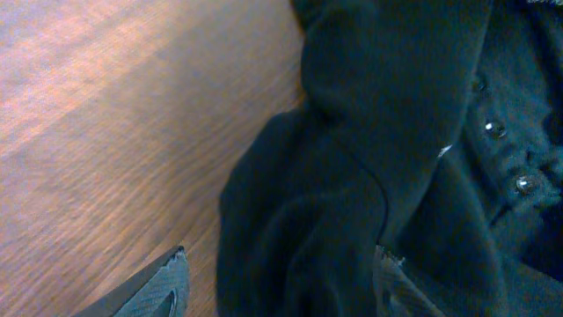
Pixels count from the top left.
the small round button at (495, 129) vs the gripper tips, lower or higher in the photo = higher
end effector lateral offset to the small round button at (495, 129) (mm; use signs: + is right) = 141
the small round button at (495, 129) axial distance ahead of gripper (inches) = 4.2
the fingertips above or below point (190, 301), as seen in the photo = above
